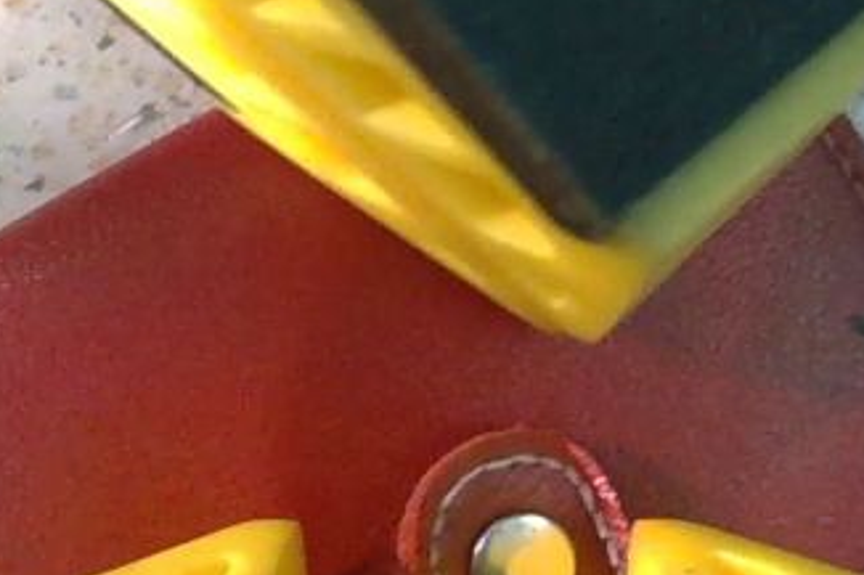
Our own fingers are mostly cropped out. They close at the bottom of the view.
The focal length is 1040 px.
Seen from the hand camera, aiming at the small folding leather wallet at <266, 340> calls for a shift up.
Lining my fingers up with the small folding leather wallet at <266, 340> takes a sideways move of 0.019 m to the left.
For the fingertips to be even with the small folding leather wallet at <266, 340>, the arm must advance 0.012 m.
